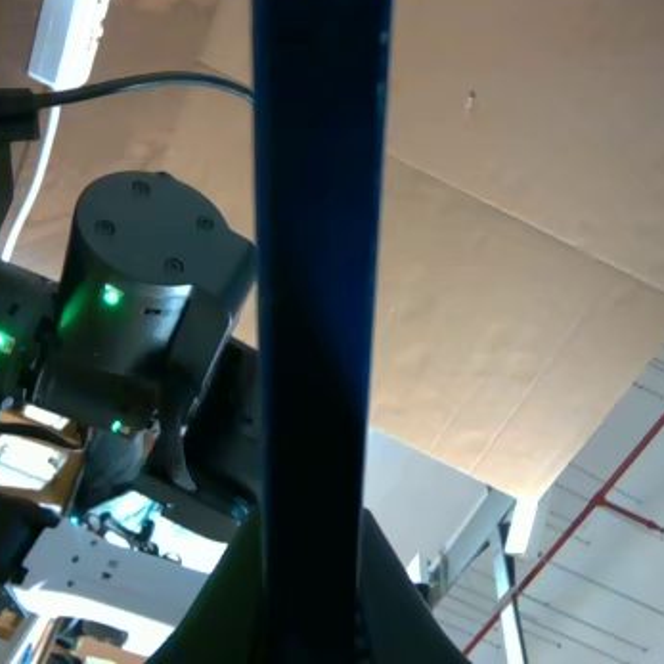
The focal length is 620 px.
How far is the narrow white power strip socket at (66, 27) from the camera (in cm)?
46.5
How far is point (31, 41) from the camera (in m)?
0.460
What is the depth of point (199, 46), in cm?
85.2
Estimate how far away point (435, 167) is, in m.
0.871
